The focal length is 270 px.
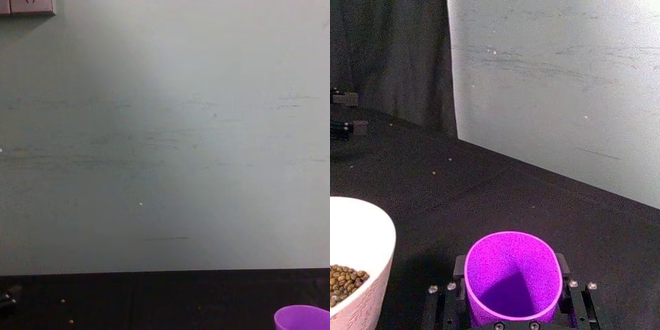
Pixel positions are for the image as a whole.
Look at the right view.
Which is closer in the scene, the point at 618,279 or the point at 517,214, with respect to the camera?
the point at 618,279

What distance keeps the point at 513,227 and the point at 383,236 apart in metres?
0.17

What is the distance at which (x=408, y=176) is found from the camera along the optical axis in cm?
43.7

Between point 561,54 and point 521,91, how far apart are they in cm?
15.8

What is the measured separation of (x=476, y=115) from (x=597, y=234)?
0.71 meters

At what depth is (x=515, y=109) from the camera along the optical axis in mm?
853

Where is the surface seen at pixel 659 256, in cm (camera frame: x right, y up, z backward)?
(18.6, -10.3, -30.6)

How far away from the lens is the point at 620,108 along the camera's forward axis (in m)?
0.66

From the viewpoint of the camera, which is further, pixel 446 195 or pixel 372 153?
pixel 372 153

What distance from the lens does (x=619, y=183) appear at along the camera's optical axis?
2.348 ft

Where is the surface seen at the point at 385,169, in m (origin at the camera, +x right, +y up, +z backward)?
(-0.185, -0.008, -0.456)

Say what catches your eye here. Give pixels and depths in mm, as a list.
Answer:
- purple cup (511, 277): 164 mm

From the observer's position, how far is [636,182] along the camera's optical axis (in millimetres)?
687

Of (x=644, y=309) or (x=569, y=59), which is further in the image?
(x=569, y=59)

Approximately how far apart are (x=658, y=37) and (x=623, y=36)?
0.07 metres

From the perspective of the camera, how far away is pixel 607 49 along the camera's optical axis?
0.64 m

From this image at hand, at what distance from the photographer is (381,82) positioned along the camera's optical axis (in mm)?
864

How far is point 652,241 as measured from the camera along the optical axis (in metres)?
0.33
